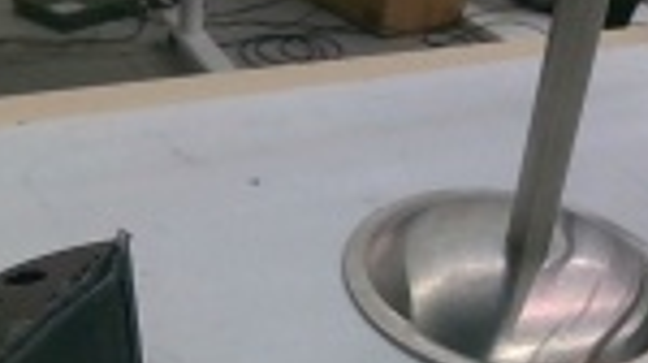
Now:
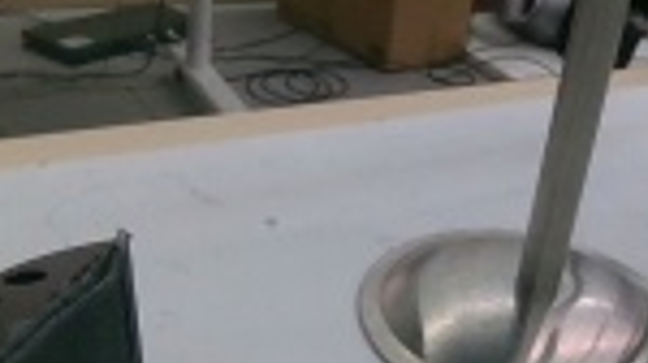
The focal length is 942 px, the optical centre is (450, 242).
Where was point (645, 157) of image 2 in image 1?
[640, 116]
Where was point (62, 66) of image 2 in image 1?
[53, 32]
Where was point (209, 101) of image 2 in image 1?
[200, 65]
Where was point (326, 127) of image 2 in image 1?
[313, 86]
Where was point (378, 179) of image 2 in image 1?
[365, 138]
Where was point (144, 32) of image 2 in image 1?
out of view
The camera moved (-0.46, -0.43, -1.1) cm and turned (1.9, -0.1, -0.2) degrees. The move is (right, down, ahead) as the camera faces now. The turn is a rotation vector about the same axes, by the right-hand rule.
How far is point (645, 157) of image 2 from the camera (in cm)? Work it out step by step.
Same point in image 1: (640, 116)
Lens distortion: small
With the camera's turn undone = (640, 116) rotated by (-1.9, 0.1, 0.2) degrees = (641, 148)
Disparity in y = 148 − 157 = -9 px, too small to triangulate
Estimated depth ≈ 59.7 cm
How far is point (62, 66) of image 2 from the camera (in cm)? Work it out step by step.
Same point in image 1: (53, 32)
Lens distortion: small
With the camera's turn undone = (53, 32) rotated by (-1.9, 0.1, 0.2) degrees = (58, 63)
Disparity in x = 58 − 62 = -4 px, too small to triangulate
Estimated depth ≈ 220.5 cm
